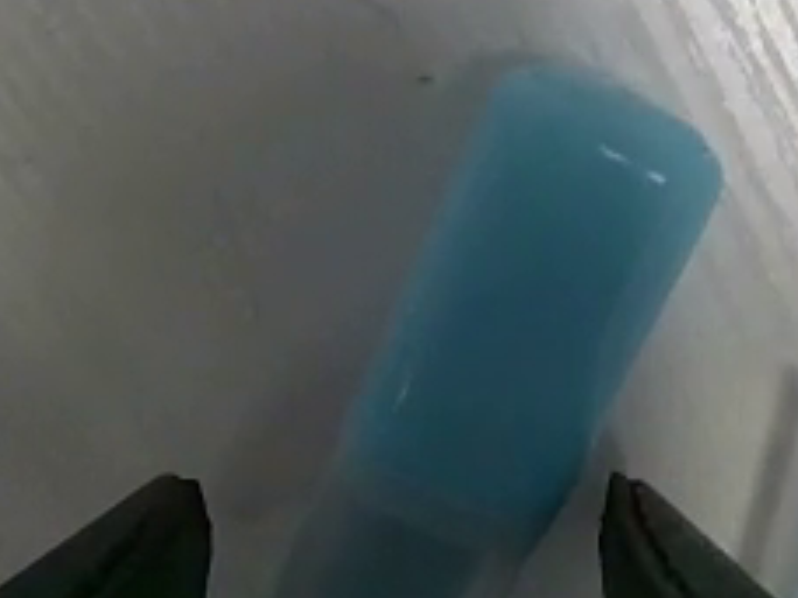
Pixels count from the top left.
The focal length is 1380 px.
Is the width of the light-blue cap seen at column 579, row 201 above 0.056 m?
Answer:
no
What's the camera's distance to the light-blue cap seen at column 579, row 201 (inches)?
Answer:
5.3 in
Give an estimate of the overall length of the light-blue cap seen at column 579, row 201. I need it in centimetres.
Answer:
4.7 cm
